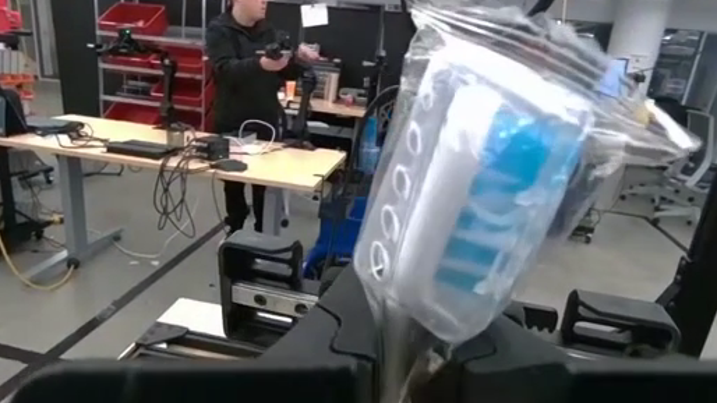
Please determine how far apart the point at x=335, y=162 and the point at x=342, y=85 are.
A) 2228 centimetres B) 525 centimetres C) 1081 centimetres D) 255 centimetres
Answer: D
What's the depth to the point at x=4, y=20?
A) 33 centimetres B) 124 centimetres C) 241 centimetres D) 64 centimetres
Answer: C
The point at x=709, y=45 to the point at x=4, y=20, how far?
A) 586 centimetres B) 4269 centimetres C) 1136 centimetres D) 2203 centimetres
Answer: A
